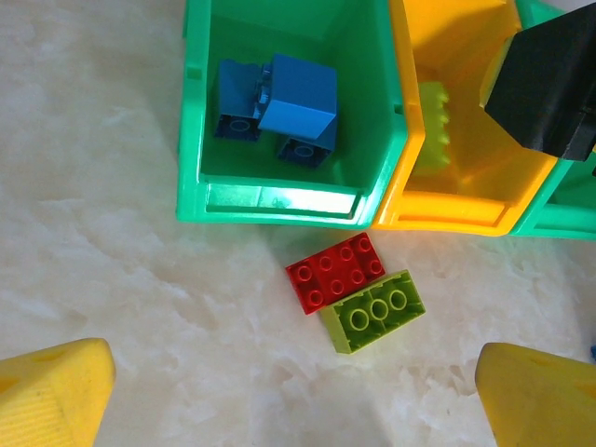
Looking at the surface at (36, 358) and the surface at (420, 380), the camera sits closer to the surface at (36, 358).
Between the surface at (419, 430) and the surface at (194, 360), the one closer to the camera is the surface at (194, 360).
From where the picture was taken, the red brick at (336, 272) is about 24 centimetres away.
The straight-line distance between the red brick at (336, 272) and the surface at (476, 322) is 13 centimetres.
Between the surface at (217, 167) and the surface at (476, 322), the object deeper in the scene is the surface at (476, 322).
